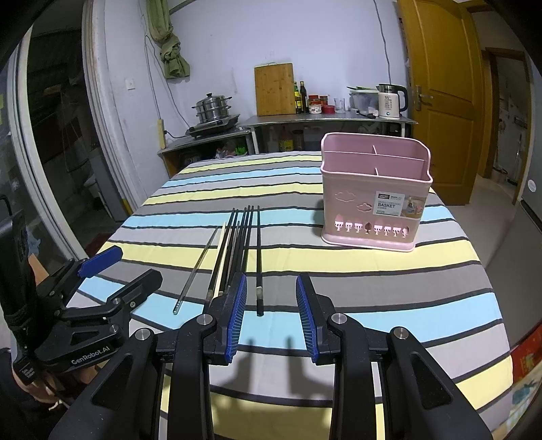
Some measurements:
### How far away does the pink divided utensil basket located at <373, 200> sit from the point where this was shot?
Close to 23.4 cm.

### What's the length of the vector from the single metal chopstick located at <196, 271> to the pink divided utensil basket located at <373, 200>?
Around 26.2 cm.

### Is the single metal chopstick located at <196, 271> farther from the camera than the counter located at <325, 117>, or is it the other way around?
The counter is more distant.

